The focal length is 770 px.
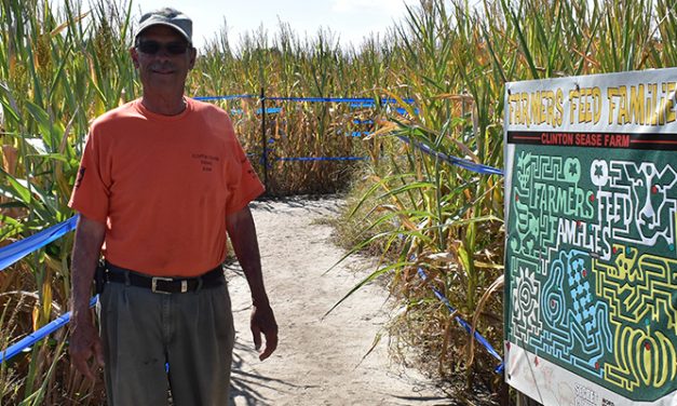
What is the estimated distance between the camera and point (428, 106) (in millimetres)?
4457

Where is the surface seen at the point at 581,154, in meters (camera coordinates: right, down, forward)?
(0.81, -0.16, 2.57)

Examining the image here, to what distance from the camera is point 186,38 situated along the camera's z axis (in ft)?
9.24

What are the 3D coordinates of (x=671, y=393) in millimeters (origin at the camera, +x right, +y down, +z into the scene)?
(961, 551, 2225)

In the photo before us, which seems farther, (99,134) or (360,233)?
(360,233)

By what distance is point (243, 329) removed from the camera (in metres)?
5.56

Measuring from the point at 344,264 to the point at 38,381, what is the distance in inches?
168

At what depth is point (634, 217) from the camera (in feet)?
7.63

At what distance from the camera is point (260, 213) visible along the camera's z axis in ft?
34.0

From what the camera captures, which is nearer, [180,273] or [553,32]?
[180,273]

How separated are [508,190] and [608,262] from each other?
0.67 m

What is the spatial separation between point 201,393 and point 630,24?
2.17m

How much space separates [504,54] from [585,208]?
71.3 inches

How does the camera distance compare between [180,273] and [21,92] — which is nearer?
[180,273]

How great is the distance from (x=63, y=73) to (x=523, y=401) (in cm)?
266

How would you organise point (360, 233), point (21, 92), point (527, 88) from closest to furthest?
point (527, 88)
point (21, 92)
point (360, 233)

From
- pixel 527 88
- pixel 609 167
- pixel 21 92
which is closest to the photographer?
pixel 609 167

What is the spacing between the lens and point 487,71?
4.04 metres

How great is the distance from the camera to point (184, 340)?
9.36 ft

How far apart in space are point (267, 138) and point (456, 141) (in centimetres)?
858

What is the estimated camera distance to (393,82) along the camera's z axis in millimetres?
9281

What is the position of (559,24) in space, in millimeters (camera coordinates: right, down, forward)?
(972, -785, 3381)

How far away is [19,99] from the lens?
12.7ft
